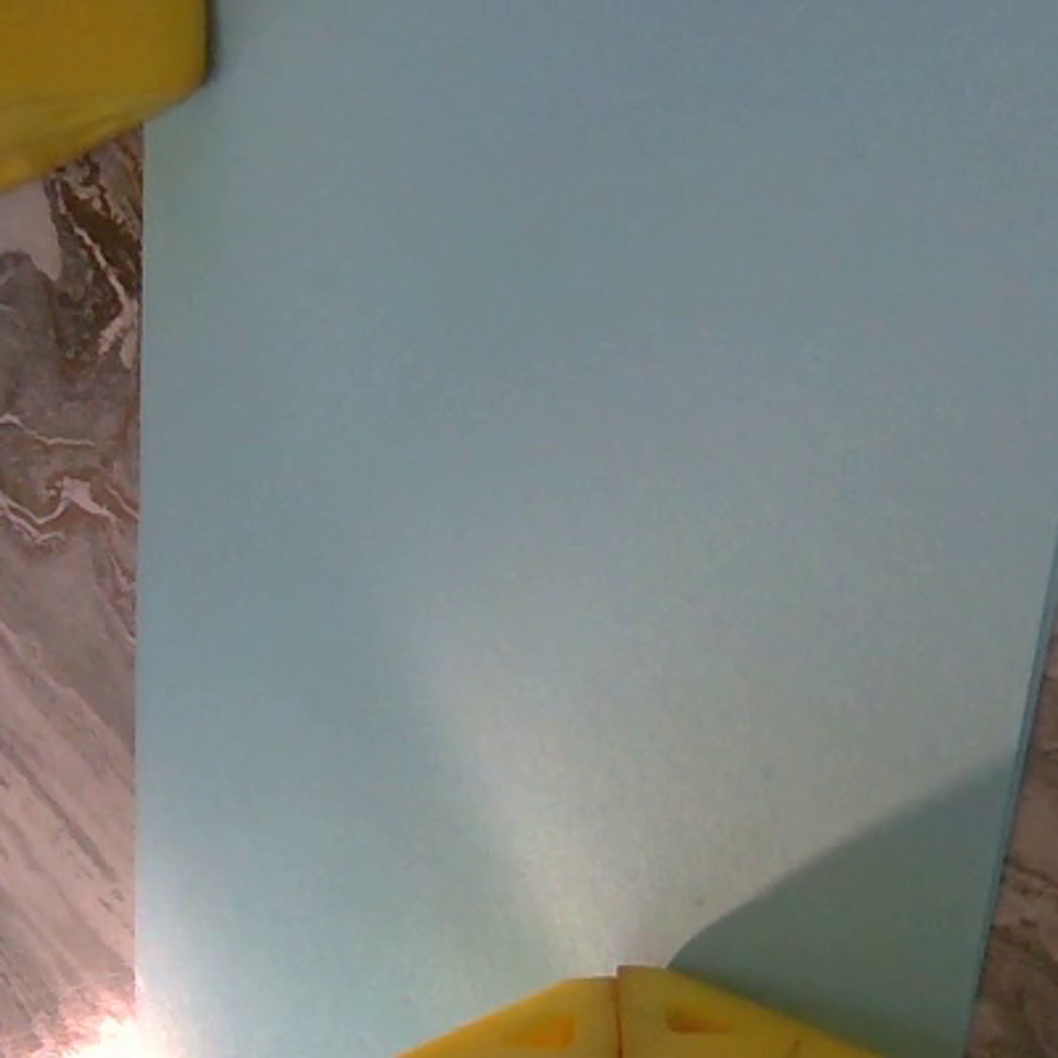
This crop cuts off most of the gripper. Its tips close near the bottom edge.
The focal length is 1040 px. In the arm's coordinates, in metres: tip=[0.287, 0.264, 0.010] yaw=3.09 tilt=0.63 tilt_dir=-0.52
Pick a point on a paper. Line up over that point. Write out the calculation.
Paper: pixel (609, 450)
Spot straight below the gripper: (633, 1019)
Error right in the picture ~ -0.001 m
Error up in the picture ~ 0.051 m
Picture right, in the arm's axes = (cos(yaw), sin(yaw)) = (cos(3.09), sin(3.09)) = (-0.999, 0.052)
Picture up, in the arm's axes = (-sin(yaw), cos(yaw)) = (-0.052, -0.999)
Move = error right * picture right + error up * picture up = -0.001 * (-0.999, 0.052) + 0.051 * (-0.052, -0.999) = (-0.002, -0.051) m
Goal = tip + move = (0.287, 0.264) + (-0.002, -0.051) = (0.285, 0.213) m
Distance to move = sqrt((-0.002)**2 + (-0.051)**2) = 0.051 m
Lined up before moving (within 0.02 m)? 0.051 >= 0.02, so no
